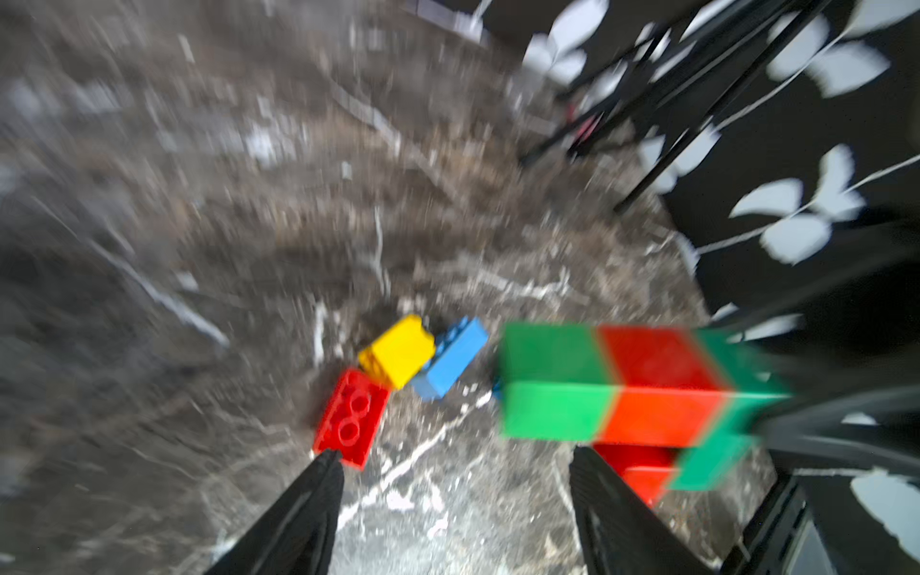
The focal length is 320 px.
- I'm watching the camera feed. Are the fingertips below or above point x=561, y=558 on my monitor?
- above
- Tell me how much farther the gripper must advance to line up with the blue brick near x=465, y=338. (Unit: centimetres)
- 14.5 centimetres
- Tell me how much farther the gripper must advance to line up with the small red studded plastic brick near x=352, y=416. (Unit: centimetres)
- 8.4 centimetres
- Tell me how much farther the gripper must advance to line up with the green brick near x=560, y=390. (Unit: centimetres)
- 2.3 centimetres
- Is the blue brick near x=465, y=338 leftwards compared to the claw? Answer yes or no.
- no
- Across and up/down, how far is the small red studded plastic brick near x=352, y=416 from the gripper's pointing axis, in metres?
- left 0.063 metres, down 0.077 metres
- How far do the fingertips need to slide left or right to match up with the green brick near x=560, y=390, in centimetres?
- right 3.8 centimetres
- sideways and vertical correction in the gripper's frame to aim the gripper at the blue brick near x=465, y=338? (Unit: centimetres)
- right 1.0 centimetres, down 6.6 centimetres
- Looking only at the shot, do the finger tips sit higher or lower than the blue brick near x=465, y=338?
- lower
